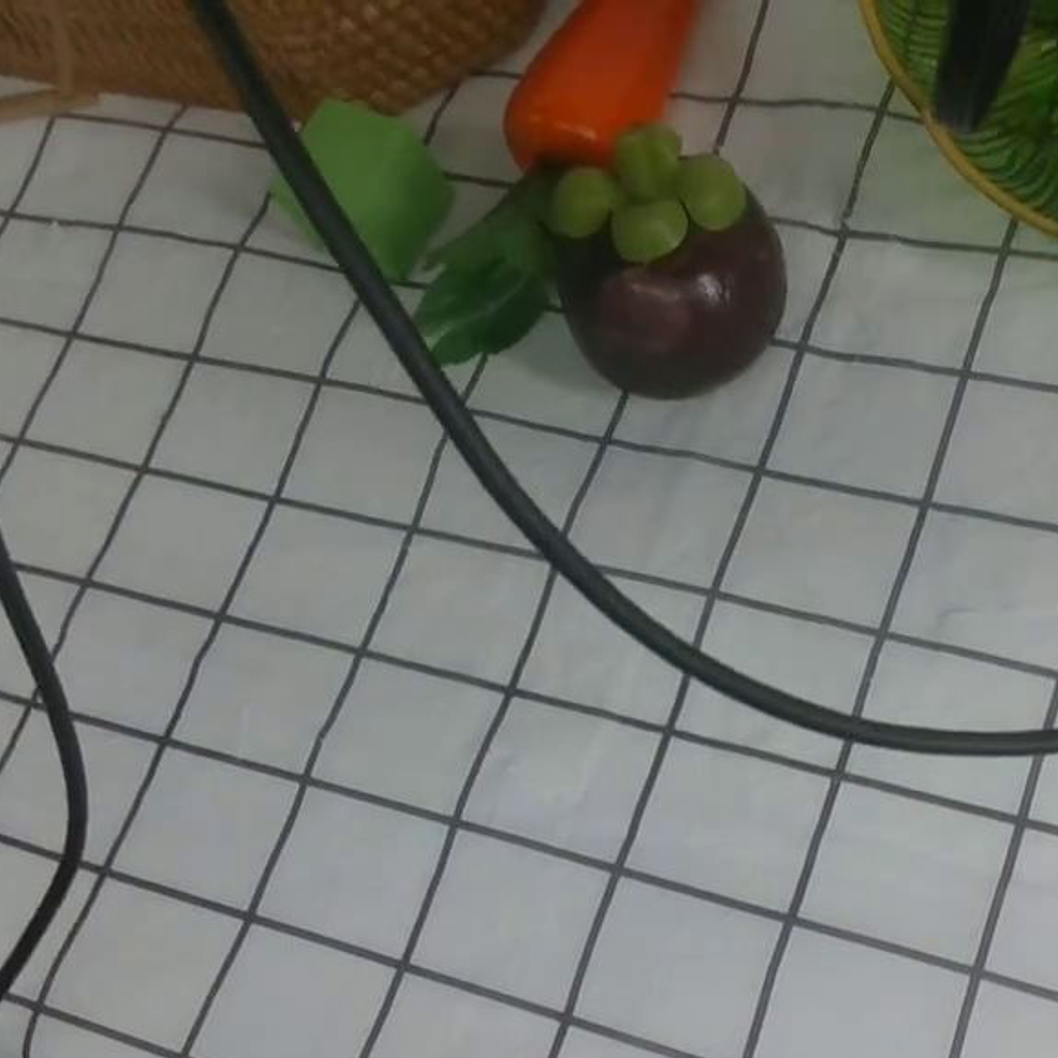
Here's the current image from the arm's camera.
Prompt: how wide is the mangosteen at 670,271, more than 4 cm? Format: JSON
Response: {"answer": true}

